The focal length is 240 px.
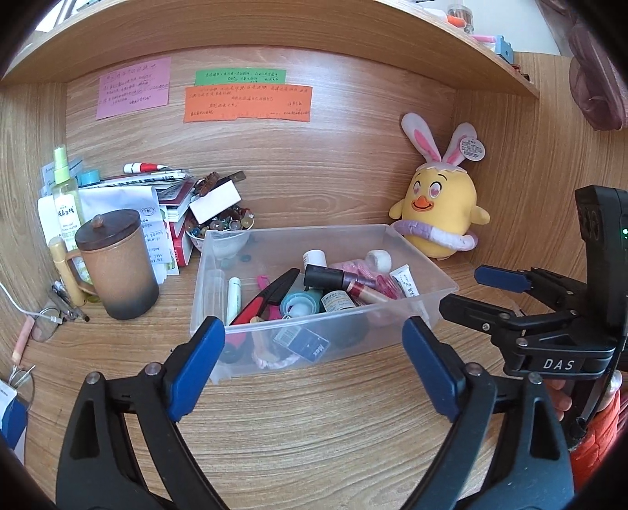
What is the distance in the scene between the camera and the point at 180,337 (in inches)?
8.80

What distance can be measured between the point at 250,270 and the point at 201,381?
0.253 metres

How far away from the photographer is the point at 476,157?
1.141 feet

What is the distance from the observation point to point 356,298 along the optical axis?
0.832ft

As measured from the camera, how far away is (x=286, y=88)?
0.321 meters

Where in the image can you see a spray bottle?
(65, 196)

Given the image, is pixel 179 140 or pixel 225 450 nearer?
pixel 225 450

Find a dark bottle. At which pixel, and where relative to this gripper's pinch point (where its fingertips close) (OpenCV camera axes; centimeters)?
(328,277), offset (1.7, -0.8, 14.0)

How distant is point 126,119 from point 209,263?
305 millimetres

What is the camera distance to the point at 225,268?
308 mm

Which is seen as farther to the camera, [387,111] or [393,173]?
[393,173]

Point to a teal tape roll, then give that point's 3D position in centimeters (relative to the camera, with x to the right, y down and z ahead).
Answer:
[298, 305], at (-1.5, 5.4, 24.3)

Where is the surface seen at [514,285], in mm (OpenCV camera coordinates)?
(181, 30, 159)

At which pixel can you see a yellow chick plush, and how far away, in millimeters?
(442,208), 352 millimeters

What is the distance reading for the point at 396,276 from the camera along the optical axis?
0.895 feet

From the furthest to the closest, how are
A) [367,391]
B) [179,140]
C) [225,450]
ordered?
1. [179,140]
2. [367,391]
3. [225,450]

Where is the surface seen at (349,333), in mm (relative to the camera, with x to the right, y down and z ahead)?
(31, 70, 200)

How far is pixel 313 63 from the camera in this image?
0.305m

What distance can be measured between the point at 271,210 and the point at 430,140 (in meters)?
0.333

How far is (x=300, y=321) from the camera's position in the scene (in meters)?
0.171

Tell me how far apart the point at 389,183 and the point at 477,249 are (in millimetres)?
227

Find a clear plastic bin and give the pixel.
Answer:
(414, 254)

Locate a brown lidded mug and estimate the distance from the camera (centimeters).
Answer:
(116, 263), 19.0 centimeters
